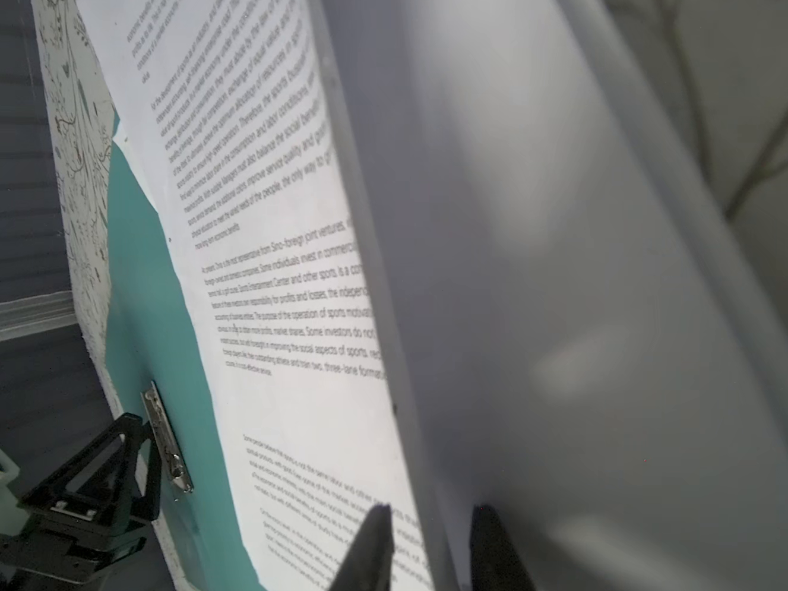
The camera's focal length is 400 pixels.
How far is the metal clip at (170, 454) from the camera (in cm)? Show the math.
Real span: about 9.2 cm
Edge pixels: (147, 390), (184, 492)
Span in the image = sqrt((184 - 147)^2 + (492 - 390)^2) = 109 px
Distance = focal length * real span / span in the image = 400 * 9.2 / 109 = 33.8 cm
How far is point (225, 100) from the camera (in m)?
0.124
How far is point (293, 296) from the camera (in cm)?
12.6
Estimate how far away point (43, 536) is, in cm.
27.3
